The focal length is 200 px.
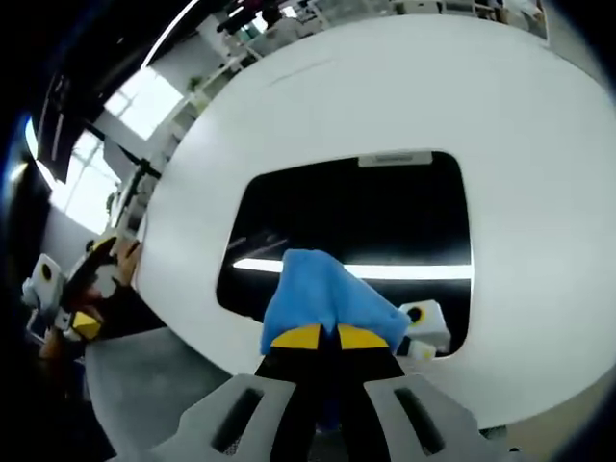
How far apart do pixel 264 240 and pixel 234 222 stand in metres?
0.061

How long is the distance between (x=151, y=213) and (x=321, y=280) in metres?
0.648

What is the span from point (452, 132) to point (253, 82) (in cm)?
67.1

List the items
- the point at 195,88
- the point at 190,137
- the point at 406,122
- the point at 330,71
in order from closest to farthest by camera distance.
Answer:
the point at 406,122 → the point at 330,71 → the point at 190,137 → the point at 195,88

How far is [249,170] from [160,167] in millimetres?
4890

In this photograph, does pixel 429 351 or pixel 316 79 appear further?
pixel 316 79

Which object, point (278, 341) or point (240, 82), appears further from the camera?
point (240, 82)

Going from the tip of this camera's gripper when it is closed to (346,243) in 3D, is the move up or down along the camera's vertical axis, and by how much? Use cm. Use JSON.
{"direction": "up", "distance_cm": 4.9}

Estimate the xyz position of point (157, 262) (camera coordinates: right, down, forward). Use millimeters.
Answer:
(-337, 56, 323)

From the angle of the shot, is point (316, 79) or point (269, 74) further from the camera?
point (269, 74)

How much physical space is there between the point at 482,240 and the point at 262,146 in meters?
0.293

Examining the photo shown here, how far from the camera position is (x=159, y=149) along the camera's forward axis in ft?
10.602

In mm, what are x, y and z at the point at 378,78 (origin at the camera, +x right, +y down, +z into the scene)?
(91, -239, 230)

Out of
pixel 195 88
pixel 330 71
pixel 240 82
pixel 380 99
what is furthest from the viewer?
pixel 195 88

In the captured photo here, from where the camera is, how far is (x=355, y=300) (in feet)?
0.367

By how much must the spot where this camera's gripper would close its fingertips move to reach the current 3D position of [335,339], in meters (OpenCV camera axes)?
(-0.002, 0.001, -0.028)

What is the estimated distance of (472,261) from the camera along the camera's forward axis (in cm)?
10.4

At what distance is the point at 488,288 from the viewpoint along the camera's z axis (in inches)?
3.80

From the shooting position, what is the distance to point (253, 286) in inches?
6.89

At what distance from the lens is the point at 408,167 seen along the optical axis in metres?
0.150

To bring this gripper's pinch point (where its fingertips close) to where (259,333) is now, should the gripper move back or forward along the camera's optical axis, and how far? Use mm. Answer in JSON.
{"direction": "forward", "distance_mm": 32}

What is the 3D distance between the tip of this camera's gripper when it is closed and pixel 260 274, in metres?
0.083

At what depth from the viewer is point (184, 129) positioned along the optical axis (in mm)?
3307

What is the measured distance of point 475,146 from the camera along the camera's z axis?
13.2 cm

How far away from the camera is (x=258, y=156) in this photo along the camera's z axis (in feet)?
0.879

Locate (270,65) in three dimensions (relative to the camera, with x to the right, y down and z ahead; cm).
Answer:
(-18.2, -64.6, 55.6)

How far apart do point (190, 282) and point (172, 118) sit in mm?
4845
